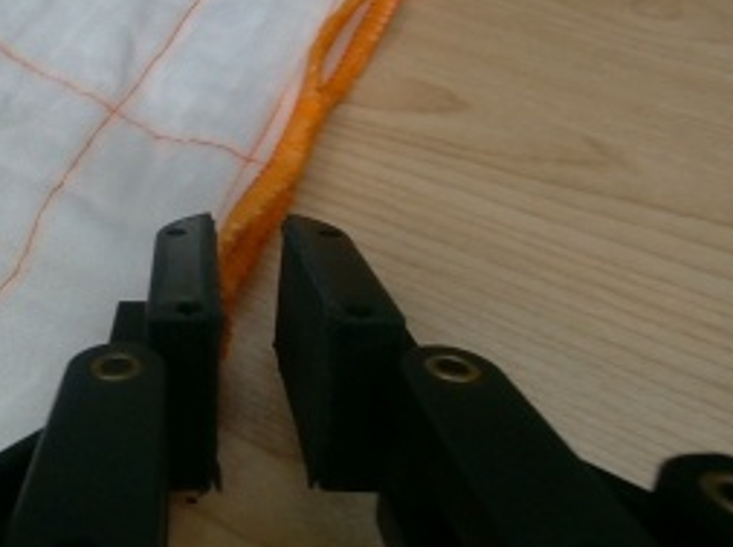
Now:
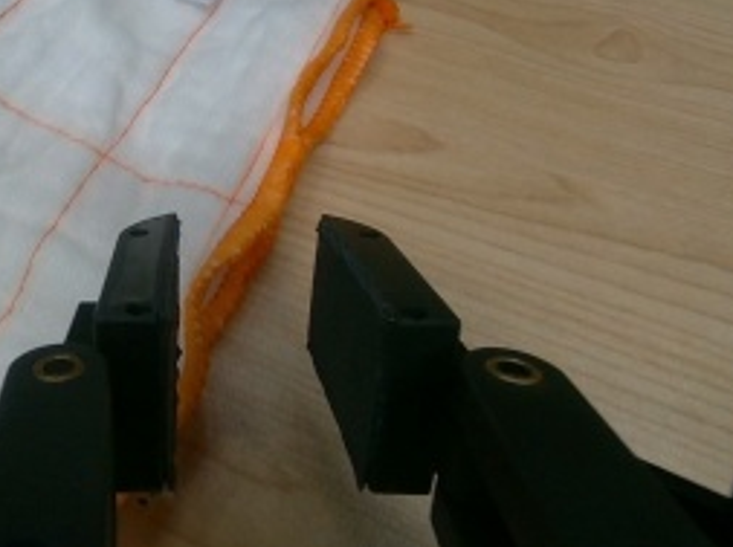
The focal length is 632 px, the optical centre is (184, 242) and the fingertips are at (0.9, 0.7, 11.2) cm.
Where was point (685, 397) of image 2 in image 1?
[724, 371]
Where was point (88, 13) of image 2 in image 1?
out of view
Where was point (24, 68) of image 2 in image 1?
[29, 17]
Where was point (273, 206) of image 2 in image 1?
[293, 166]
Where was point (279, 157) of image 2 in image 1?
[298, 115]
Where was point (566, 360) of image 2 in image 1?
[595, 331]
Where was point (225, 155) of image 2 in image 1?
[241, 113]
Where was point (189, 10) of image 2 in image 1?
out of view
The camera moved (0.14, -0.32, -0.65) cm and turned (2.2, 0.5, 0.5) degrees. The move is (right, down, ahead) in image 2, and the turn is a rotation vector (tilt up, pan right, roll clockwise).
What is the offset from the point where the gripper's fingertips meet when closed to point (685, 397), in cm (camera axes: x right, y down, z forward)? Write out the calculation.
Match in image 1: (724, 371)
Lens distortion: small
Without the rotation = (724, 371) rotated by (-2.2, -0.5, -0.5) degrees = (720, 391)
Disparity in x = 720 - 685 = 35 px
Pixels from centre = 720 - 184 = 536 px
Depth = (focal length * move right - pixels from centre * move ahead) / disparity = (632 * 0.14 - 536 * (-0.65)) / 35 = (88.48 - (-348.4)) / 35 = 436.88 / 35 = 12.5 cm
Right of the camera = (x - centre x) * depth / focal length = (685 - 184) * 12.5 / 632 = 9.9 cm
Down from the camera = (y - centre y) * depth / focal length = (397 - 242) * 12.5 / 632 = 3.1 cm
Offset = (right, down, depth) - fingertips = (9.9, 3.1, 12.5) - (0.9, 0.7, 11.2) = (9.0, 2.4, 1.3) cm
Between the fingers? no
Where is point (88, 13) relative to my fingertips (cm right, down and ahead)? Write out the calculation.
Match in image 1: out of view, so can't triangulate
Depth by eye ≈ 17.2 cm
Right of the camera = (x - centre x) * depth / focal length = (88 - 184) * 17.2 / 632 = -2.6 cm
Down from the camera = (y - centre y) * depth / focal length = (13 - 242) * 17.2 / 632 = -6.2 cm
Offset = (right, down, depth) - fingertips = (-2.6, -6.2, 17.2) - (0.9, 0.7, 11.2) = (-3.5, -6.9, 6.0) cm
Between the fingers? no
